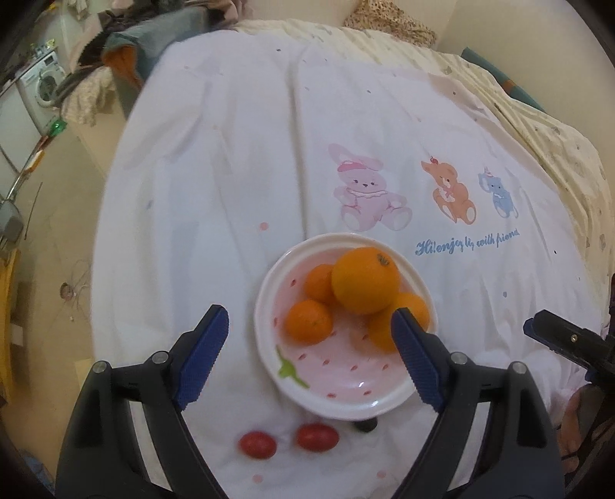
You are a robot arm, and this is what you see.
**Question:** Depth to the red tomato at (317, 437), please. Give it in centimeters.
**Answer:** 16.3

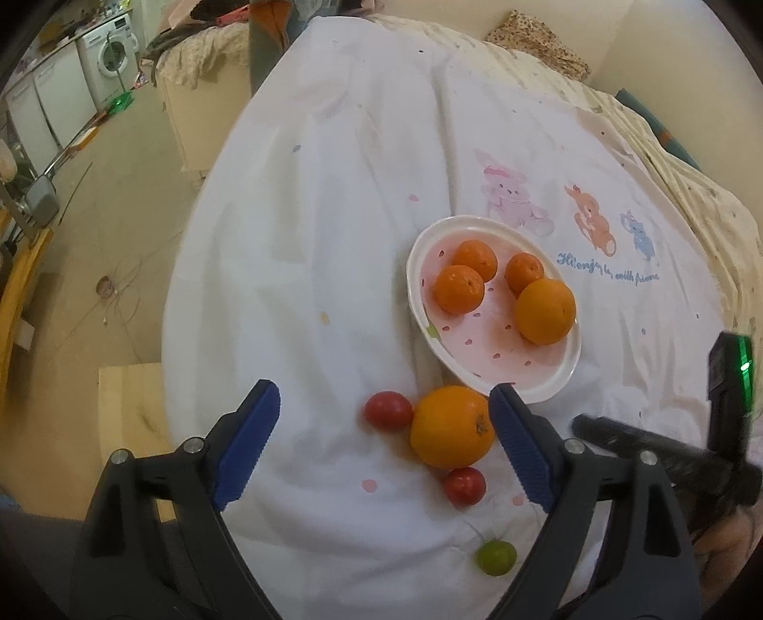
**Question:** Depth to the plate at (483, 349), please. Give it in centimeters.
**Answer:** 25.5

